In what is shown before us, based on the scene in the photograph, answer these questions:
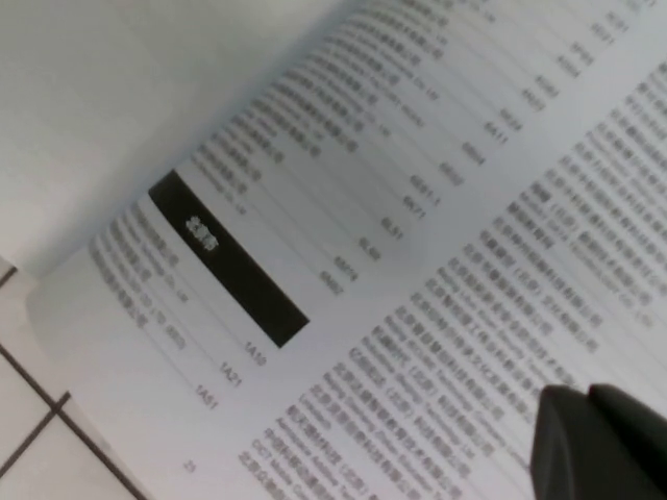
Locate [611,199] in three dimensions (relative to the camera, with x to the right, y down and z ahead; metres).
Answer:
(0.079, -0.018, 0.181)

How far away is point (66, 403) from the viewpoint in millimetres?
207

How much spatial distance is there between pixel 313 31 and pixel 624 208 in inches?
4.60

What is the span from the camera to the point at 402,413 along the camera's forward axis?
0.175m

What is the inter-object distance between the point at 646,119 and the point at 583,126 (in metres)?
0.018

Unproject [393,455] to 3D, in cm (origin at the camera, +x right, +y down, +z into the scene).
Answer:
(1.7, 5.2, 17.3)

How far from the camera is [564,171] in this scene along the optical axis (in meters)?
0.184

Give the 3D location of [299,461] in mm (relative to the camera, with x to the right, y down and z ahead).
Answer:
(-9, 55, 174)

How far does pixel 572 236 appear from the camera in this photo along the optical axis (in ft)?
0.591

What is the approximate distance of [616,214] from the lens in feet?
0.591

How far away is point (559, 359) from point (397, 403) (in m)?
0.046

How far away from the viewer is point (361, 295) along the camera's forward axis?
0.182m

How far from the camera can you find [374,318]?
0.180 metres

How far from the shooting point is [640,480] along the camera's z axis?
3.29 inches

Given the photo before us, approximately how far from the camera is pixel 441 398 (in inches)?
6.87

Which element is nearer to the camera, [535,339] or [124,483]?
[535,339]

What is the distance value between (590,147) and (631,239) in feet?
0.095

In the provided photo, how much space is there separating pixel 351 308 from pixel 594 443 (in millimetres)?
95

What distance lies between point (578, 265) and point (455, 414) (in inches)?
2.14

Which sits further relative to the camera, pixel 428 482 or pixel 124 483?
pixel 124 483
